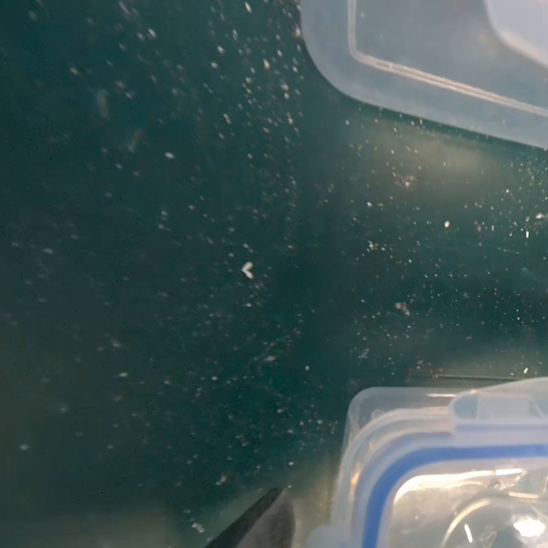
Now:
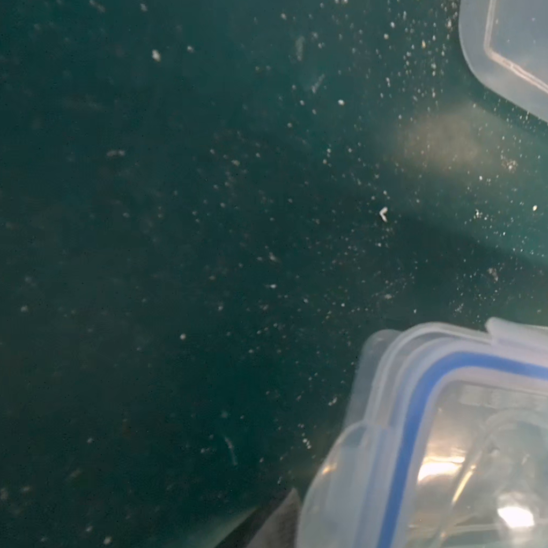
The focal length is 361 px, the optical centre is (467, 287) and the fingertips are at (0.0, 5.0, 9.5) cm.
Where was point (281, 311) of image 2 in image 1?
[139, 398]
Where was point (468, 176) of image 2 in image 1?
[353, 205]
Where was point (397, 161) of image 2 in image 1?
[255, 207]
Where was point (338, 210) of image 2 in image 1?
[188, 278]
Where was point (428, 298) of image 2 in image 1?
[322, 351]
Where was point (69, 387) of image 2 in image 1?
out of view
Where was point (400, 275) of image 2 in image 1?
[281, 332]
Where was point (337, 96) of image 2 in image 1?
[163, 149]
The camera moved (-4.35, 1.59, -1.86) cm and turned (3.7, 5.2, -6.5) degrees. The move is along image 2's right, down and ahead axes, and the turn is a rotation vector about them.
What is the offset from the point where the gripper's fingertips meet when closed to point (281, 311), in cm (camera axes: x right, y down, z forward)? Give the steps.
Same point in image 1: (139, 398)
Lens distortion: small
Without the rotation = (139, 398) rotated by (-3.7, -5.2, 6.5) degrees = (52, 392)
Parallax in x = 52 - 281 = -229 px
Pixels from centre = 52 - 467 = -415 px
Depth = (focal length * move right - pixels from centre * move ahead) / parallax = (361 * (-4.35) - (-415) * (-1.86)) / (-229) = (-1570.35 - 771.9) / (-229) = -2342.25 / (-229) = 10.2 cm
Right of the camera = (x - centre x) * depth / focal length = (281 - 467) * 10.2 / 361 = -5.3 cm
Down from the camera = (y - centre y) * depth / focal length = (311 - 287) * 10.2 / 361 = 0.7 cm
From the fingertips = (right, down, depth) - fingertips = (-5.3, 0.7, 10.2) - (0.0, 5.0, 9.5) = (-5.3, -4.3, 0.7) cm
Between the fingers? no
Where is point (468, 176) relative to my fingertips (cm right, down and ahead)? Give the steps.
Same point in image 1: (353, 205)
Lens distortion: small
Without the rotation = (353, 205) rotated by (-3.7, -5.2, 6.5) degrees = (327, 213)
Parallax in x = 327 - 468 = -141 px
Pixels from centre = 327 - 467 = -140 px
Depth = (focal length * move right - pixels from centre * move ahead) / parallax = (361 * (-4.35) - (-140) * (-1.86)) / (-141) = (-1570.35 - 260.4) / (-141) = -1830.75 / (-141) = 13.0 cm
Right of the camera ~ 0.1 cm
Down from the camera ~ -3.8 cm
From the fingertips = (right, down, depth) - fingertips = (0.1, -3.8, 13.0) - (0.0, 5.0, 9.5) = (0.1, -8.8, 3.5) cm
Between the fingers? no
